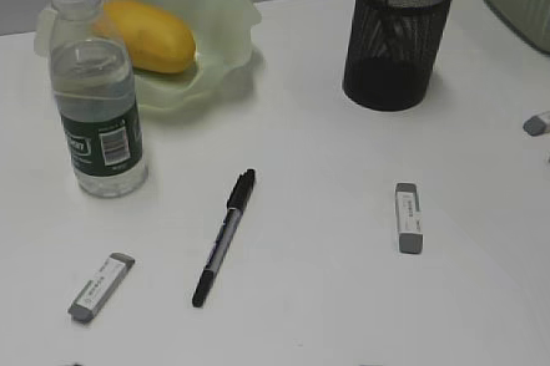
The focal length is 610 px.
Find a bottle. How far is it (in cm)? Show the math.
Pixel: (87, 56)
Edges: (52, 88), (132, 76)
Size in the image = sqrt((132 - 52)^2 + (88 - 76)^2) = 81 px
Actual size ≈ 5.7 cm
Distance from the camera = focal length * actual size / size in the image = 610 * 5.7 / 81 = 42.9 cm
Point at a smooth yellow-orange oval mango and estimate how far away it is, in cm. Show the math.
Pixel: (160, 44)
Edges: (138, 1), (174, 73)
Size in the image = sqrt((174 - 138)^2 + (73 - 1)^2) = 80 px
Actual size ≈ 7.9 cm
Distance from the camera = focal length * actual size / size in the image = 610 * 7.9 / 80 = 60.2 cm
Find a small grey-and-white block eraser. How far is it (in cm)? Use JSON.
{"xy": [407, 199], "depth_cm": 47.1}
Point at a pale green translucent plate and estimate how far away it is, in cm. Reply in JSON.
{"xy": [221, 16], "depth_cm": 62.0}
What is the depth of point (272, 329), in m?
0.409
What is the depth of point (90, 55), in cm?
41.5
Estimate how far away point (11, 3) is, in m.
0.646
